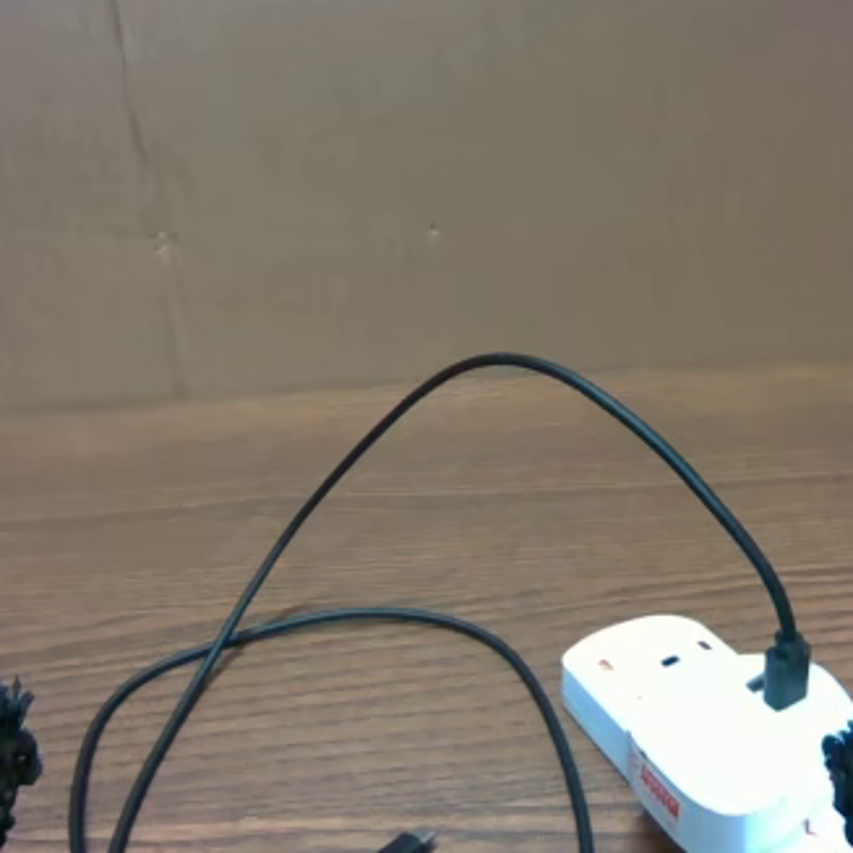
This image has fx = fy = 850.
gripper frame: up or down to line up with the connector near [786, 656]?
Down
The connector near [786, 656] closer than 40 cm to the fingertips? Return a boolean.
True
